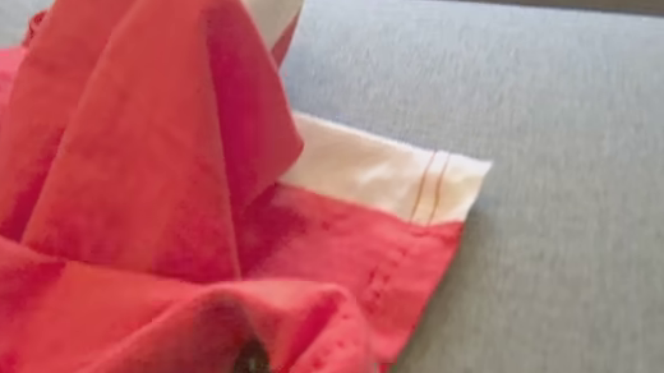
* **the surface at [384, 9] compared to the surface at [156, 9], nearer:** The surface at [156, 9].
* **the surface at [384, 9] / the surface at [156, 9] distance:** 14 cm.
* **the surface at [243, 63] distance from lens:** 16 cm.
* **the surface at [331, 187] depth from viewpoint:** 20 cm.
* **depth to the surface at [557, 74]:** 24 cm.
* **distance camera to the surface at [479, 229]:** 20 cm.
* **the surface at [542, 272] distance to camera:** 18 cm.
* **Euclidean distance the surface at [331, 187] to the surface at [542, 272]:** 7 cm.
